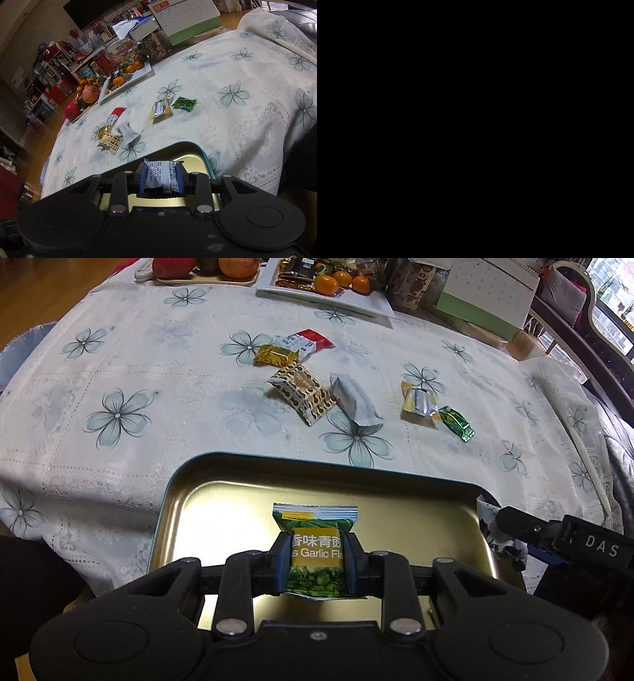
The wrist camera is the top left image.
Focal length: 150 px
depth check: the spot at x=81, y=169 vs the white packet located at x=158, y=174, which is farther the spot at x=81, y=169
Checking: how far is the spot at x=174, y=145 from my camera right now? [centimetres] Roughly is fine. 24 centimetres
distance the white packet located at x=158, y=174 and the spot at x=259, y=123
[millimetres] 196 millimetres
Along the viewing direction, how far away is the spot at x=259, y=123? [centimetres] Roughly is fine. 21 centimetres
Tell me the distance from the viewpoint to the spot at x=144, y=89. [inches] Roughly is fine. 19 inches
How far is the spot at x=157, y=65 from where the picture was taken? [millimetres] 539 millimetres
